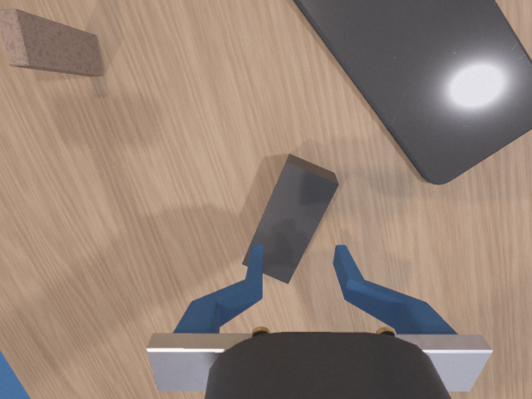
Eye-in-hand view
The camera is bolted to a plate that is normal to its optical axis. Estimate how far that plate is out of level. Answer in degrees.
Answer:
About 19°.
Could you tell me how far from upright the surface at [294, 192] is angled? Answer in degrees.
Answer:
About 90°.
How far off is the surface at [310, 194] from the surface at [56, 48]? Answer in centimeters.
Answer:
About 16.3 centimeters.
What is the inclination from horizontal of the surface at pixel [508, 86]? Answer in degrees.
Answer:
About 0°.
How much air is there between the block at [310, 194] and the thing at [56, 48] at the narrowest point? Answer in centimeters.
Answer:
About 13.6 centimeters.
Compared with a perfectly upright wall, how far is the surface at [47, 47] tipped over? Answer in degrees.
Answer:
About 0°.
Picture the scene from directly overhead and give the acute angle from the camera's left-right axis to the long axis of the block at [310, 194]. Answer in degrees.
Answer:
About 68°.
